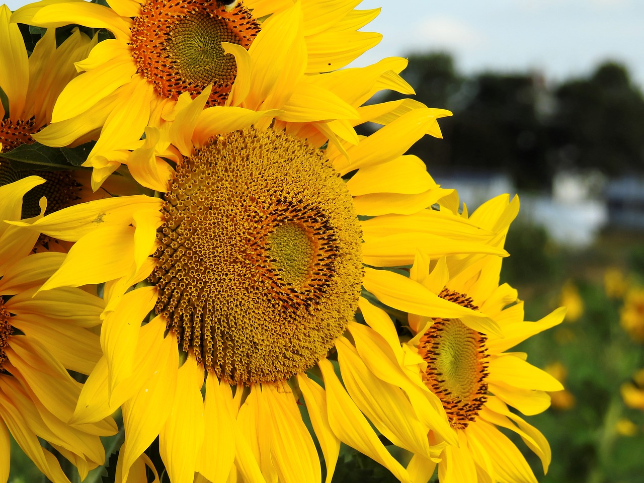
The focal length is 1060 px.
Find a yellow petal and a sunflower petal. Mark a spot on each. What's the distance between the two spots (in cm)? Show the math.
Yellow petal: at (93, 216), depth: about 58.5 cm
Sunflower petal: at (521, 374), depth: about 76.1 cm
Difference in the image plane: about 29.0 cm
Depth difference = 76.1 - 58.5 = 17.6 cm
Distance = sqrt(difference in the image plane^2 + depth difference^2) = sqrt(29.0^2 + 17.6^2) = 33.9 cm
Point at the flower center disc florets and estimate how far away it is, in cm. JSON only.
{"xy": [257, 255], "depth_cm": 63.3}
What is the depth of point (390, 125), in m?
0.68
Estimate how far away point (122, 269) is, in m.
0.59
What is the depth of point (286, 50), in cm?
62.2
